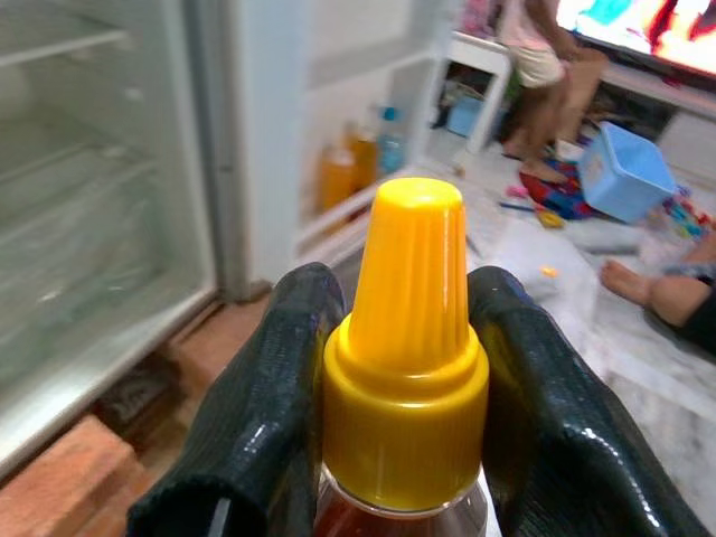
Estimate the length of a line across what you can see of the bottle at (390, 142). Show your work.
Actual span: about 11.8 cm
Endpoints: (388, 107), (393, 172)
Apparent span = sqrt((393 - 388)^2 + (172 - 107)^2) = 65 px
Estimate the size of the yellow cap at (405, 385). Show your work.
Actual span: about 5.5 cm
Endpoints: (405, 178), (405, 510)
Apparent span = 510 - 178 = 332 px
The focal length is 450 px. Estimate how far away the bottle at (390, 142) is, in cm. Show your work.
Distance = focal length * actual span / apparent span = 450 * 11.8 / 65 = 81.7 cm
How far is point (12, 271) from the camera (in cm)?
52.4
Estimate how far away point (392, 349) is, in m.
0.065
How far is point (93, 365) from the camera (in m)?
0.623
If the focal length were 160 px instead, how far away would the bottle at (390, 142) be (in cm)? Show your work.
Distance = focal length * actual span / apparent span = 160 * 11.8 / 65 = 29.0 cm
